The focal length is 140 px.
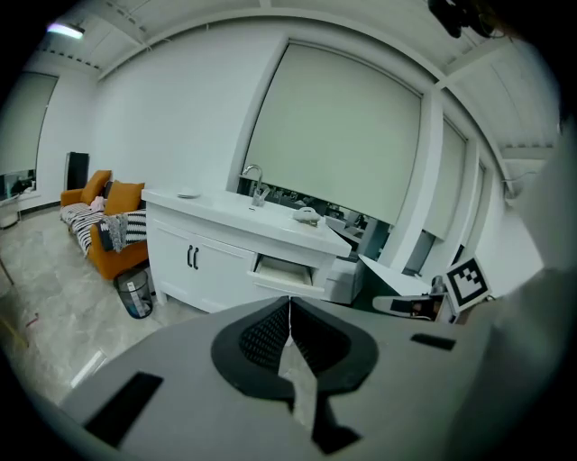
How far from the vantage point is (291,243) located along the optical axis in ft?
1.85

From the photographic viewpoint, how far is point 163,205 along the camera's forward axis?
1.620ft

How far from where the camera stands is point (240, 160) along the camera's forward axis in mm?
1037

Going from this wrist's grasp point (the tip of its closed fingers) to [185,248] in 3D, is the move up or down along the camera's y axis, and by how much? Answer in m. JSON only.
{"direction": "down", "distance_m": 0.037}

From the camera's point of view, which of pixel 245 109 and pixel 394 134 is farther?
pixel 394 134

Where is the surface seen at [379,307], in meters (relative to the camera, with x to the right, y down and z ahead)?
(0.156, 0.131, 0.189)

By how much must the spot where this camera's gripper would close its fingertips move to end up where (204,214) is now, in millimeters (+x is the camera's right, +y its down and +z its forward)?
(-348, -120, 392)

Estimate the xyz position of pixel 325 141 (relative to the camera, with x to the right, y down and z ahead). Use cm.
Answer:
(32.0, -76.9, 102.6)

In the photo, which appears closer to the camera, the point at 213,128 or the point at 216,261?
the point at 216,261

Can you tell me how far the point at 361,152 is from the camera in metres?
1.04

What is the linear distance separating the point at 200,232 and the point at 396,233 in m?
1.62

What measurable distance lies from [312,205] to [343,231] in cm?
99.7

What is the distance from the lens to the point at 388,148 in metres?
1.01

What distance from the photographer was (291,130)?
3.308 ft

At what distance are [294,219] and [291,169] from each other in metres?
0.49

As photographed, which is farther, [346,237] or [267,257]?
[346,237]

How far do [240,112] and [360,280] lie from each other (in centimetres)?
149.7

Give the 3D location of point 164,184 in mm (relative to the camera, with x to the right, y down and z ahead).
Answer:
(-1127, -430, 957)

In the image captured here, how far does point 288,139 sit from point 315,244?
98.4 centimetres

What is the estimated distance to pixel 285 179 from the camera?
3.681 ft

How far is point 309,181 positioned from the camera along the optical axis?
112.1cm

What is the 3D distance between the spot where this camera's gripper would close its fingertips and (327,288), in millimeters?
1249

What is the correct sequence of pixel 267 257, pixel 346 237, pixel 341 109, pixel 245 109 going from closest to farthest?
pixel 267 257 → pixel 245 109 → pixel 341 109 → pixel 346 237

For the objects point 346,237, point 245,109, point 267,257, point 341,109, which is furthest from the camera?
point 346,237

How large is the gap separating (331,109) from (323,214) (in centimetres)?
98.7

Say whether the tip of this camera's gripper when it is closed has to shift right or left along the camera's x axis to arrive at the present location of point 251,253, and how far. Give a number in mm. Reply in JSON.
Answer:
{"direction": "left", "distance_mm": 165}

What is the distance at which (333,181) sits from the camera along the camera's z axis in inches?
43.85
